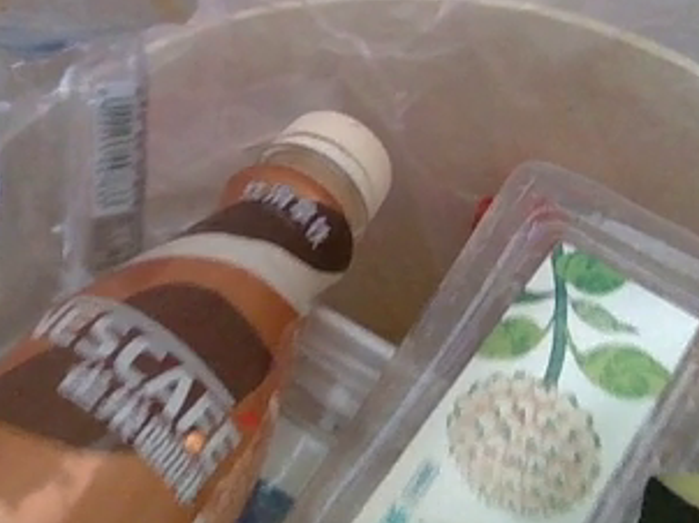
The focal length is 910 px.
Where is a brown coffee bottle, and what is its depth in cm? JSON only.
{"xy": [128, 429], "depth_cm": 15.5}
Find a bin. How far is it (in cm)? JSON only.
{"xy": [639, 130], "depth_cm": 22.9}
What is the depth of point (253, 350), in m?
0.176
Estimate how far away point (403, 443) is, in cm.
15.2
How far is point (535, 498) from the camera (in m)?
0.140
